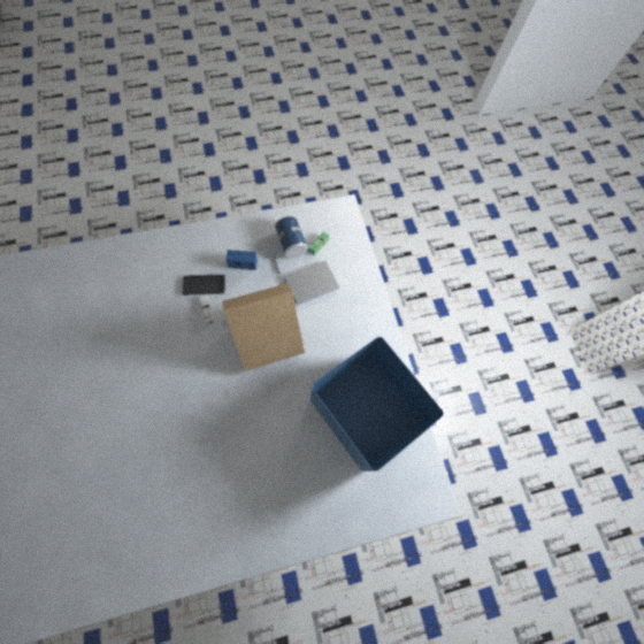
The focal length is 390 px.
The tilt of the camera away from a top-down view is 21°.
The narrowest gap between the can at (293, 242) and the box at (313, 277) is 4.8 centimeters.
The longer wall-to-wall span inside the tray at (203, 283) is 11.5 centimeters.
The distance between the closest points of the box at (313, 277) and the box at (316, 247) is 3.6 centimeters.
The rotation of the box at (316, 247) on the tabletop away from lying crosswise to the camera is 52°.
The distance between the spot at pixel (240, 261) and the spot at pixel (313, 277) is 21.9 centimeters.
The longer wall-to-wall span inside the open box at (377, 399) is 23.7 centimeters.
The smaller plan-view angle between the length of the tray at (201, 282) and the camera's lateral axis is 4°.
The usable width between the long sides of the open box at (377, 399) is 21.2 centimeters.
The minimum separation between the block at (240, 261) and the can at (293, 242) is 8.0 centimeters.
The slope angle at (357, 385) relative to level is 0°.
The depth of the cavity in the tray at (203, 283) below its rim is 0.8 centimeters.
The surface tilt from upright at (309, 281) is 90°.
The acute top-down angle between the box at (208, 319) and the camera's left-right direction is 73°.
